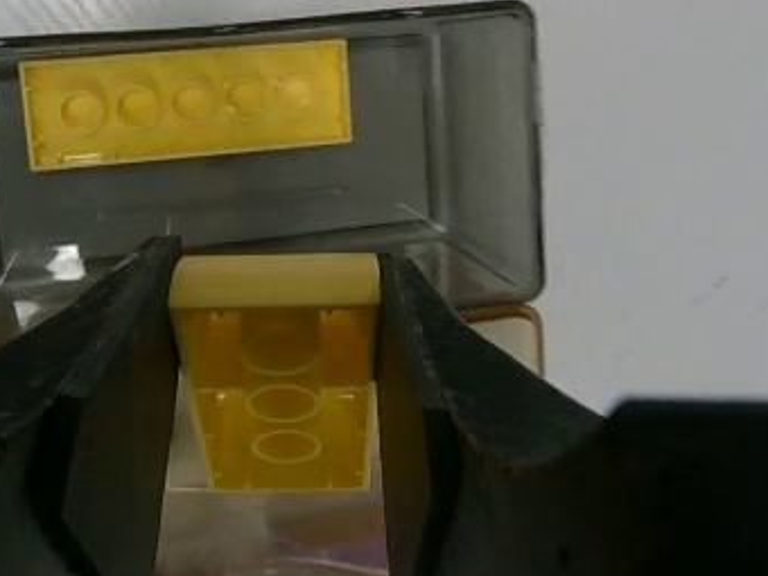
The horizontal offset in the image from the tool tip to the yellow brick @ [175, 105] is 35 millimeters left.
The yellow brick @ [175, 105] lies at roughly 259 millimeters from the camera.
